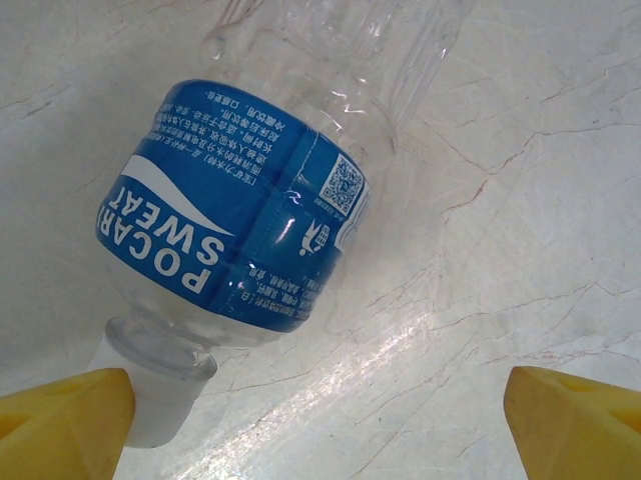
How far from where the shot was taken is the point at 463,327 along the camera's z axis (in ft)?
0.584

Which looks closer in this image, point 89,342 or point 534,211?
point 89,342

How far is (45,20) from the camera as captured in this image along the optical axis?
0.125 m

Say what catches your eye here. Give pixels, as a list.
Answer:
- clear bottle (250, 200)

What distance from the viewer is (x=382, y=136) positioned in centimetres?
16.4

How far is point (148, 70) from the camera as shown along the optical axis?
13.5cm

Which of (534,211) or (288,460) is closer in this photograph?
(288,460)

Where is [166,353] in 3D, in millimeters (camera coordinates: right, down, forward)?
(-36, 27, 95)

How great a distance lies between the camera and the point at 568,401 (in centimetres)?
7.2

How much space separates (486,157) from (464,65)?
43mm

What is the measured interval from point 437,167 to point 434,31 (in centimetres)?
6.0

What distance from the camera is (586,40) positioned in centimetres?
20.2

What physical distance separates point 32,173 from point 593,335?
0.260m

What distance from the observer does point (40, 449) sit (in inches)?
2.49

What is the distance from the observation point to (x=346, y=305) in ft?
0.523

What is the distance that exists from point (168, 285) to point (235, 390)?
80mm

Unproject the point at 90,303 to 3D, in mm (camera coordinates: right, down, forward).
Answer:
(-74, 21, 130)

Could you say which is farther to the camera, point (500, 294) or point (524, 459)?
point (500, 294)
